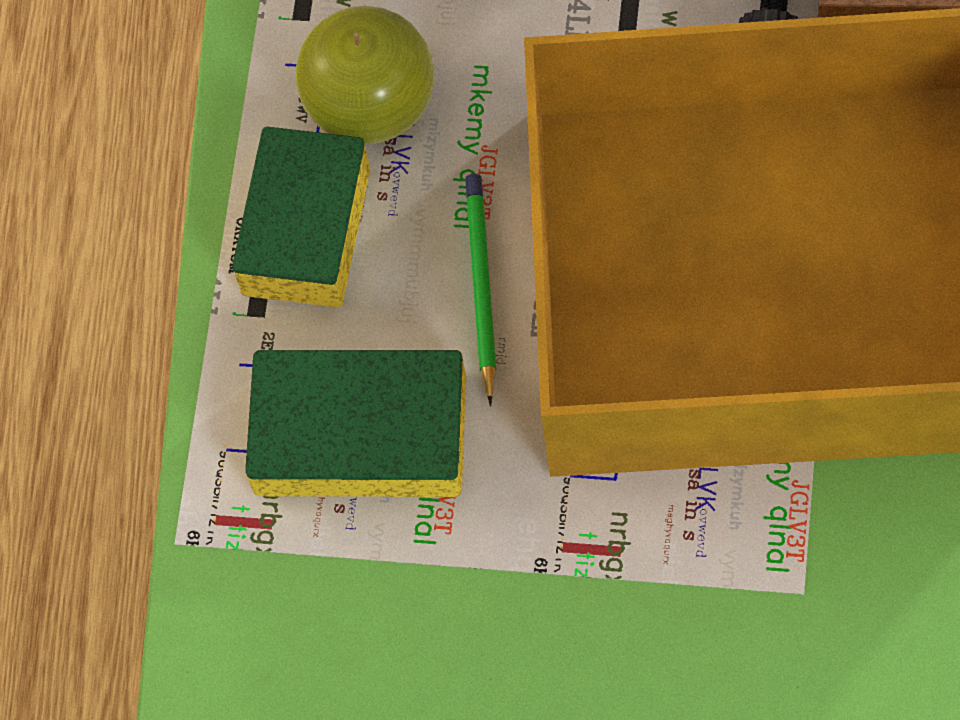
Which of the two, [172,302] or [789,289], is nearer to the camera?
[789,289]

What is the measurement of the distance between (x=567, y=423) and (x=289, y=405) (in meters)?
0.162

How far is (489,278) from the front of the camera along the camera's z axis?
5.995 feet

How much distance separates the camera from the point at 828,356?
5.871ft

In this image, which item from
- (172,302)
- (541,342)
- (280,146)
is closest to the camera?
(541,342)

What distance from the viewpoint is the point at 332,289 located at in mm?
1803

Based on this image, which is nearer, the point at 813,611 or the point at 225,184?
the point at 813,611

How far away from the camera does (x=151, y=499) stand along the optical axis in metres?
2.609

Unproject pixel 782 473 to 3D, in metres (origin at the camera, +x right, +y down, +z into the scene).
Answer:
(0.164, 0.062, 1.767)

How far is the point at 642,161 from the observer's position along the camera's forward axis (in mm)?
1846

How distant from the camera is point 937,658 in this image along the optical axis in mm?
1719

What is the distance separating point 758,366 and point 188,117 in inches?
41.62

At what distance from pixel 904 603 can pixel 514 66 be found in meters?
0.392

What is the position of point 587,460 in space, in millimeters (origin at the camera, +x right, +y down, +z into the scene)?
(58, 54, 1757)

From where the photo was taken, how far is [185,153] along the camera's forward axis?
2.733 meters

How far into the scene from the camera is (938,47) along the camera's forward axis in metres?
1.806

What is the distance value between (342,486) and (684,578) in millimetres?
191
